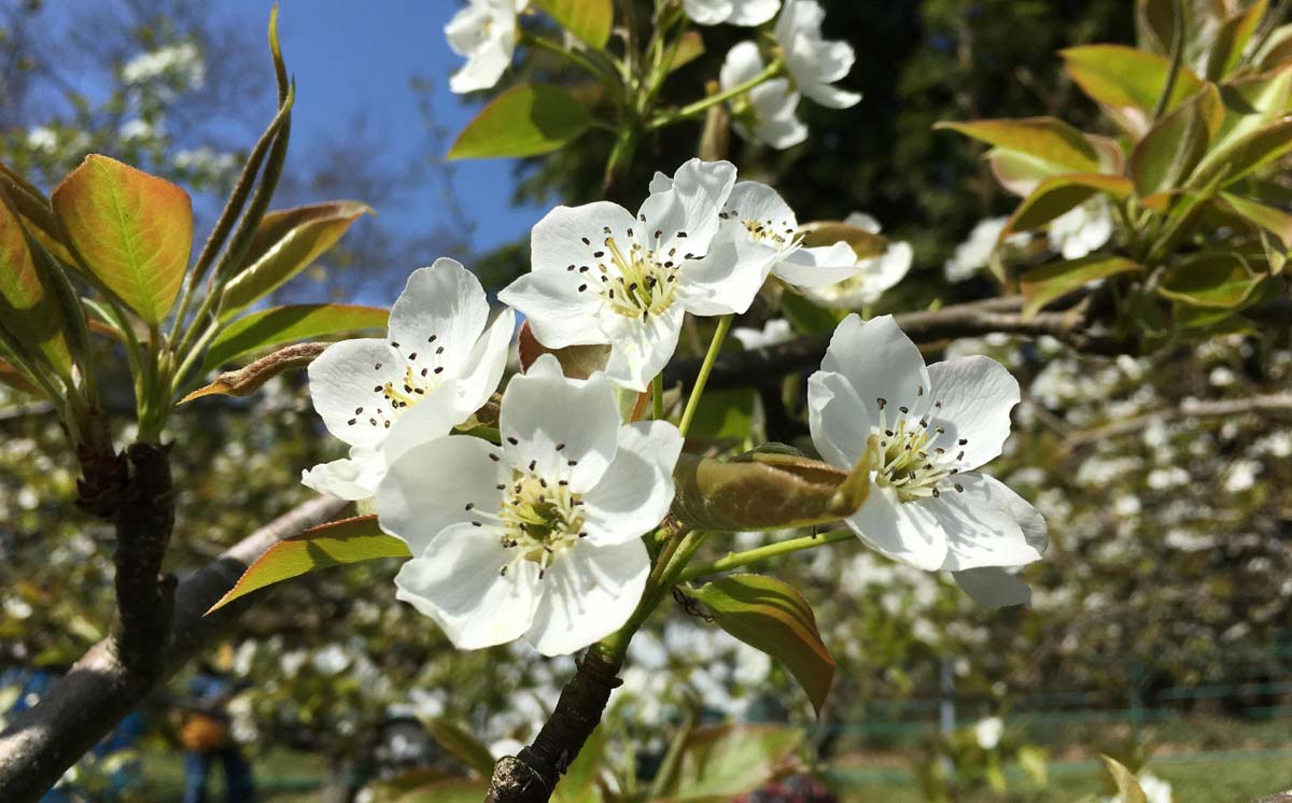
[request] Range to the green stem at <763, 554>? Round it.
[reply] 16 cm
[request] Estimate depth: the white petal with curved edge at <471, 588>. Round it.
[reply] 15 cm
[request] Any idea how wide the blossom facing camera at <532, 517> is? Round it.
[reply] 4 cm
